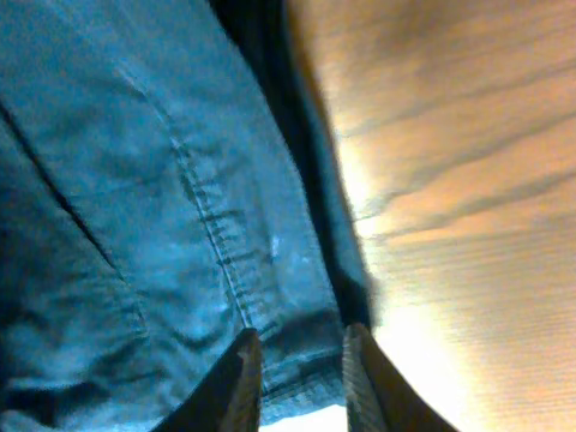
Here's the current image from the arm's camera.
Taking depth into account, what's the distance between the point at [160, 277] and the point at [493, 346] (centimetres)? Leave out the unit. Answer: 17.1
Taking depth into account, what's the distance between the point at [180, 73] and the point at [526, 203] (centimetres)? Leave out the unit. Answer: 14.5
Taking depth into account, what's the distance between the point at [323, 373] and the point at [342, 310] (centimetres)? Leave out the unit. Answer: 3.4
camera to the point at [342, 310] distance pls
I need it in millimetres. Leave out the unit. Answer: 187
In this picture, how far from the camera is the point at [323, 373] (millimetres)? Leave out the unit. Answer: 191
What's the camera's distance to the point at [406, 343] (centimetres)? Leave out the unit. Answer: 20.2
